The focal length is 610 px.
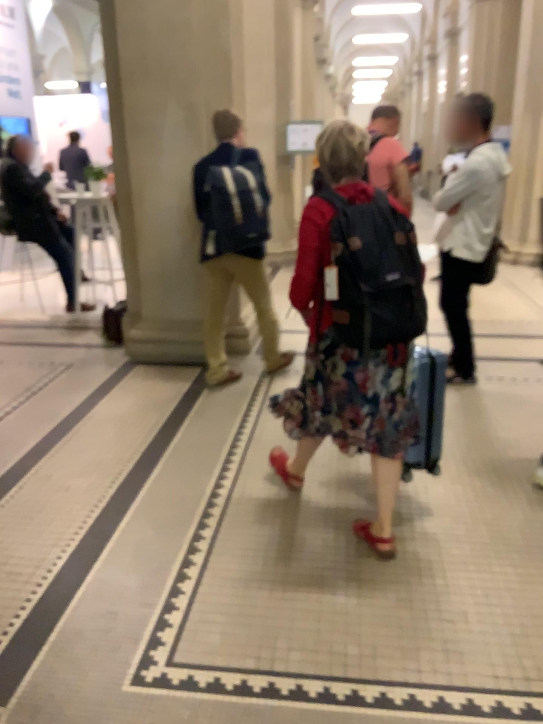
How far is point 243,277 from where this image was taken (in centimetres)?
384

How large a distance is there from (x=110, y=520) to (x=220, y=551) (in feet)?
1.72

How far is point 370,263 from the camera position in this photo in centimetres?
199

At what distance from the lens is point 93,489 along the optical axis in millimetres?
2812

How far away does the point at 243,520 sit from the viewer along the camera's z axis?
2568 millimetres

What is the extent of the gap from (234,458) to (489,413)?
5.05 feet

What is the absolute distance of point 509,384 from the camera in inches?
157

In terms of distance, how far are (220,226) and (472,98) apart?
5.36ft

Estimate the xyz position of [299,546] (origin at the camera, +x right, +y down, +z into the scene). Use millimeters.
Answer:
(106, 729, 2400)

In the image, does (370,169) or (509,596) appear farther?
(370,169)

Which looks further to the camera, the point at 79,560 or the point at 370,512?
the point at 370,512

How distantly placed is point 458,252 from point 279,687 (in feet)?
8.95

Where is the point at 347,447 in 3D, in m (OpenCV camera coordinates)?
(0.28, 0.33, 2.29)

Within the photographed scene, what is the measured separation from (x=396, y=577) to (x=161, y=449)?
4.76ft

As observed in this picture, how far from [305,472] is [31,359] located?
263cm

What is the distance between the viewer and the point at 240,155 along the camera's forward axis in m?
3.61

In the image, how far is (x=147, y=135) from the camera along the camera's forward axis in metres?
4.14

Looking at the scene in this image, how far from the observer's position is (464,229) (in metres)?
3.66

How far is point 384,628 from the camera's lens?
6.49 feet

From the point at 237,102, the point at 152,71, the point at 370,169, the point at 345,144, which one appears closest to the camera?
the point at 345,144

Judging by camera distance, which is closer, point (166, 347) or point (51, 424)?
point (51, 424)

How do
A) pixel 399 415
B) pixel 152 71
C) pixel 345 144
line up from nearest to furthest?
pixel 345 144 → pixel 399 415 → pixel 152 71

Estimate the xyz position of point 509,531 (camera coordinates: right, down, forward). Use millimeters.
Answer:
(956, 694, 2473)
